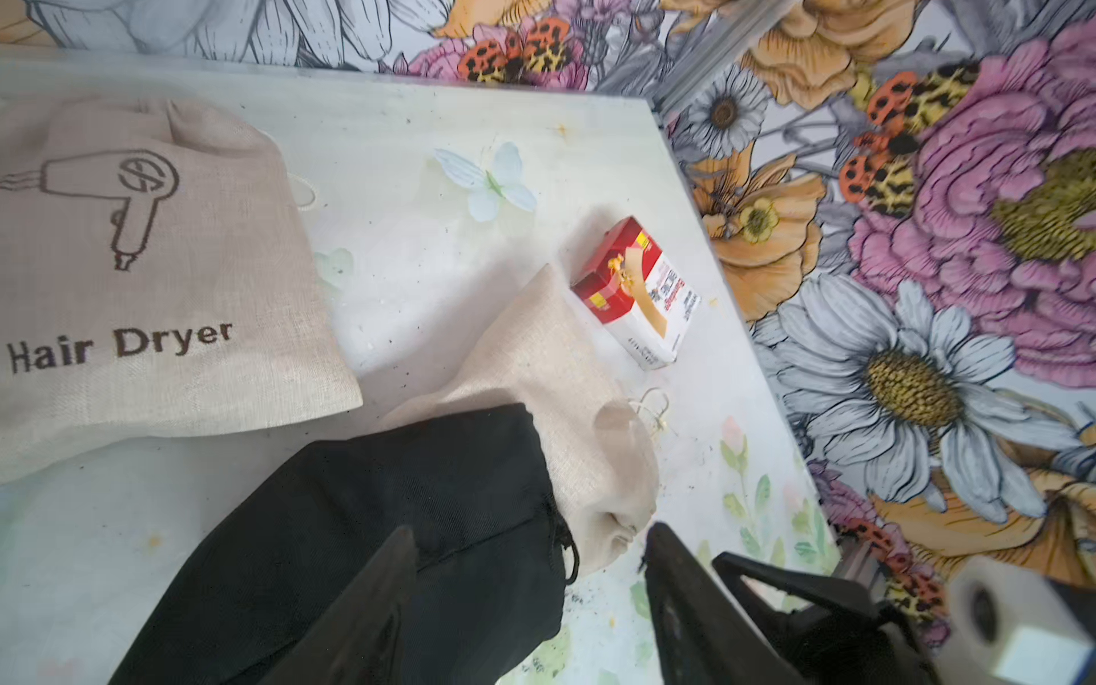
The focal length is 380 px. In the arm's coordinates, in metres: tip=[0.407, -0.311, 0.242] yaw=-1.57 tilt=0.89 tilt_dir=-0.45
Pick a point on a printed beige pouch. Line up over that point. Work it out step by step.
Printed beige pouch: at (149, 267)
Where the gripper would land: (405, 497)
Error right in the image ≈ -0.140 m
Error up in the image ≈ 0.108 m
Image right, in the arm's axes = (cos(yaw), sin(yaw)) = (cos(-1.57), sin(-1.57)) = (0.001, -1.000)
Image up, in the arm's axes = (-sin(yaw), cos(yaw)) = (1.000, 0.001)
Move = error right · image right + error up · image up = -0.140 · (0.001, -1.000) + 0.108 · (1.000, 0.001) = (0.108, 0.140) m
New position = tip + move = (0.407, -0.311) + (0.108, 0.140) = (0.515, -0.171) m
Distance to move = √(0.108² + 0.140²) = 0.177 m
Already lined up (within 0.02 m)? 0.177 ≥ 0.02, so no
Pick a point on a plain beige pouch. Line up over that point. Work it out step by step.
Plain beige pouch: at (535, 368)
Where the gripper would land: (405, 497)
Error right in the image ≈ 0.089 m
Error up in the image ≈ 0.084 m
Image right, in the arm's axes = (cos(yaw), sin(yaw)) = (cos(-1.57), sin(-1.57)) = (0.001, -1.000)
Image up, in the arm's axes = (-sin(yaw), cos(yaw)) = (1.000, 0.001)
Move = error right · image right + error up · image up = 0.089 · (0.001, -1.000) + 0.084 · (1.000, 0.001) = (0.084, -0.089) m
New position = tip + move = (0.407, -0.311) + (0.084, -0.089) = (0.491, -0.400) m
Distance to move = √(0.084² + (-0.089)²) = 0.122 m
Already lined up (within 0.02 m)? 0.122 ≥ 0.02, so no
